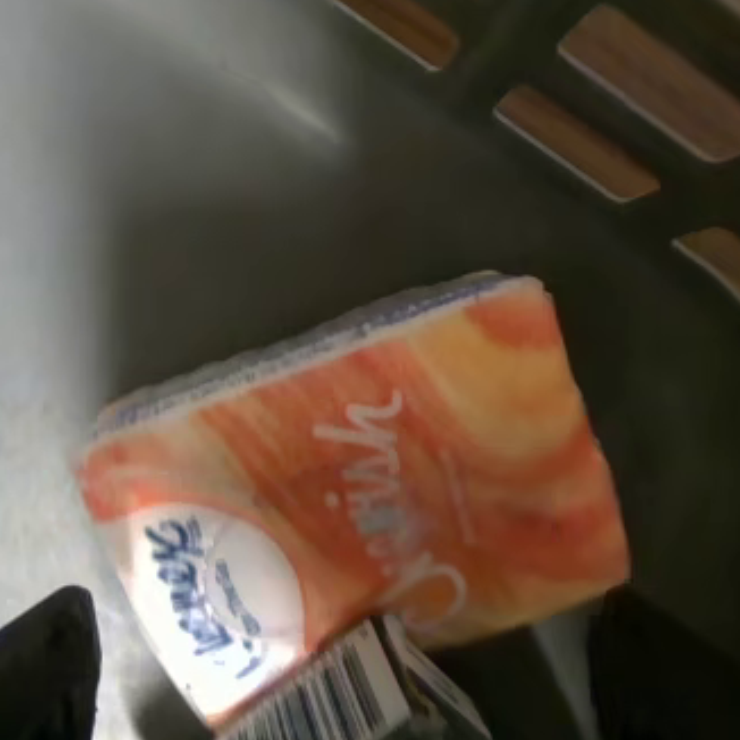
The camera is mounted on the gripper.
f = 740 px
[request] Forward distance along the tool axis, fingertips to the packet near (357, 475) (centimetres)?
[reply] 1.7 centimetres.
